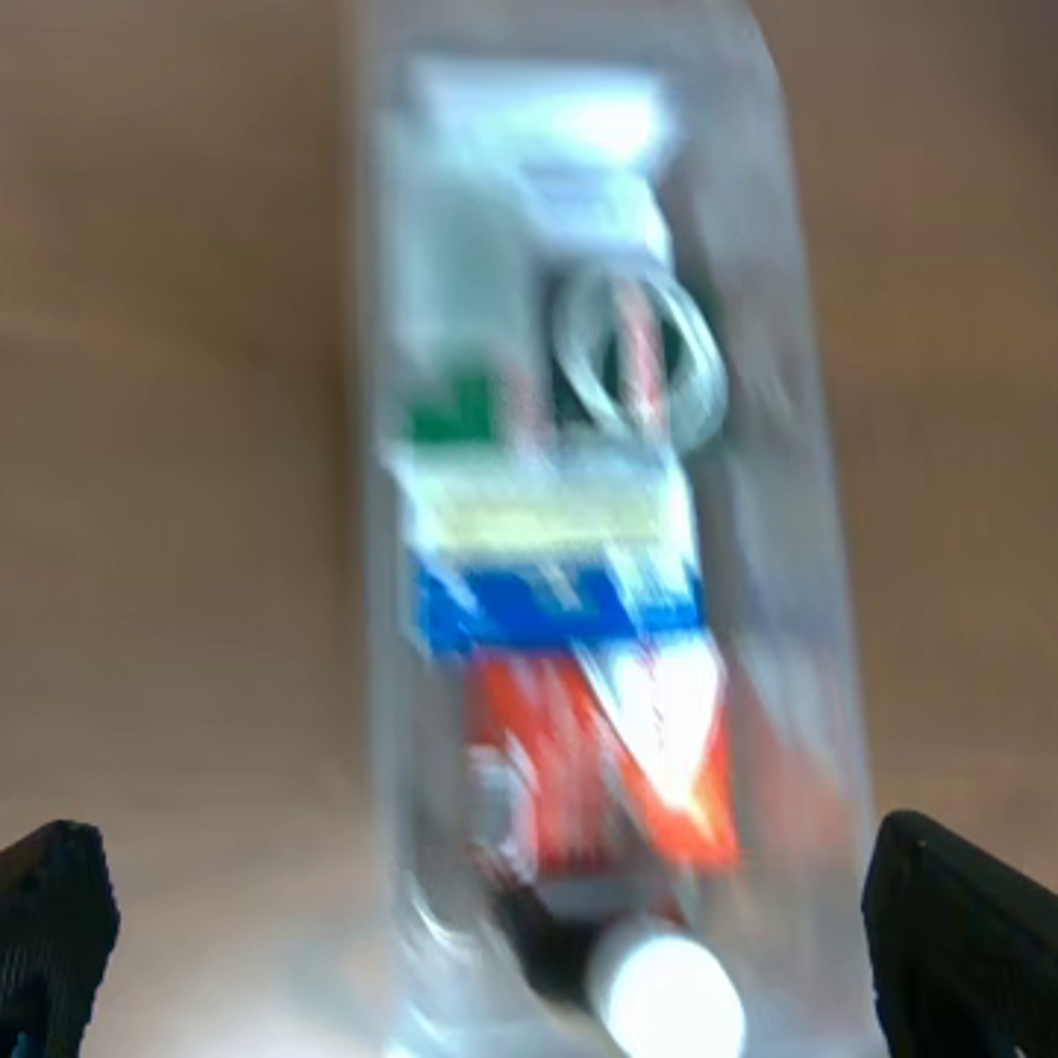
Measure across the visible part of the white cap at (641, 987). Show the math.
Actual size ≈ 4.1 cm
Endpoints: (589, 987), (733, 987)
Apparent size = 733 - 589 = 144 px
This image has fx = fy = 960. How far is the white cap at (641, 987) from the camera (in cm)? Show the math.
Depth = focal length * actual size / apparent size = 960 * 4.1 / 144 = 27.3 cm
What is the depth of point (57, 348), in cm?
36.5
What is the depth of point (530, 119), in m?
0.345
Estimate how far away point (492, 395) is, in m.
0.319
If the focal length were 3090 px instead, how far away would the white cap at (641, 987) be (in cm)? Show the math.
Depth = focal length * actual size / apparent size = 3090 * 4.1 / 144 = 88.0 cm
